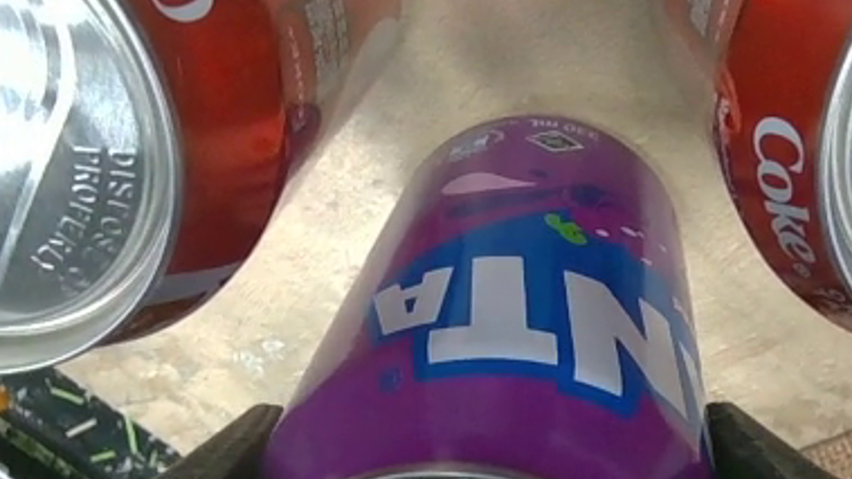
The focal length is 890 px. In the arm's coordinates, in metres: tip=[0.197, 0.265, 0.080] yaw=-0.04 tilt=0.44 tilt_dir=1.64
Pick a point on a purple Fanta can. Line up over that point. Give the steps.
Purple Fanta can: at (520, 430)
Spot straight below the gripper: (493, 420)
Error right in the image ≈ 0.006 m
Error up in the image ≈ 0.025 m
Image right, in the arm's axes = (cos(yaw), sin(yaw)) = (cos(-0.04), sin(-0.04)) = (0.999, -0.040)
Image up, in the arm's axes = (-sin(yaw), cos(yaw)) = (0.040, 0.999)
Move = error right × image right + error up × image up = 0.006 × (0.999, -0.040) + 0.025 × (0.040, 0.999) = (0.007, 0.025) m
Goal = tip + move = (0.197, 0.265) + (0.007, 0.025) = (0.204, 0.290) m
Distance to move = √(0.007² + 0.025²) = 0.026 m
Lined up before the move (within 0.02 m)? 0.026 ≥ 0.02, so no
